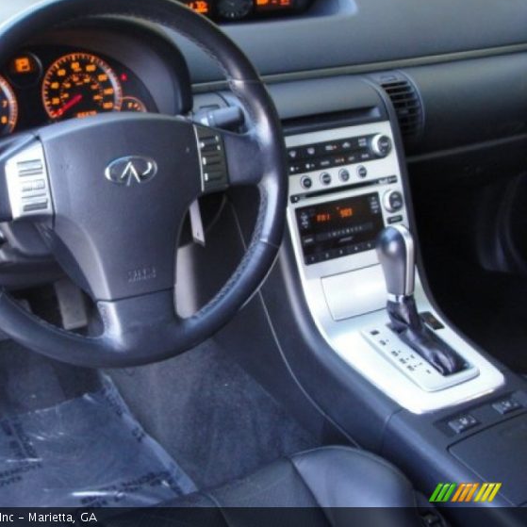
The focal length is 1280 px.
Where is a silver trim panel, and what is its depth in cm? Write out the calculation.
Pixel: (365, 314)
Edge pixels: (305, 136), (430, 410)
Size in the image = √((430 − 305)² + (410 − 136)²) = 301 px
Real size ≈ 39.0 cm
Depth = focal length × real size / size in the image = 1280 × 39.0 / 301 = 165.8 cm
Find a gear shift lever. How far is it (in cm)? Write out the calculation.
Pixel: (405, 304)
Edge pixels: (383, 230), (445, 375)
Size in the image = √((445 − 383)² + (375 − 230)²) = 158 px
Real size ≈ 20.0 cm
Depth = focal length × real size / size in the image = 1280 × 20.0 / 158 = 162.0 cm
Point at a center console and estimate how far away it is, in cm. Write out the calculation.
Pixel: (354, 271)
Edge pixels: (311, 132), (430, 409)
Size in the image = √((430 − 311)² + (409 − 132)²) = 301 px
Real size ≈ 39.9 cm
Depth = focal length × real size / size in the image = 1280 × 39.9 / 301 = 169.7 cm
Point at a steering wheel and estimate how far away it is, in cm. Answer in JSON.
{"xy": [107, 192], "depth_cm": 137.4}
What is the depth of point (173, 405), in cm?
195.1
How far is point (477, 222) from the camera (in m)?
2.36
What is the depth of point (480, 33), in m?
2.05
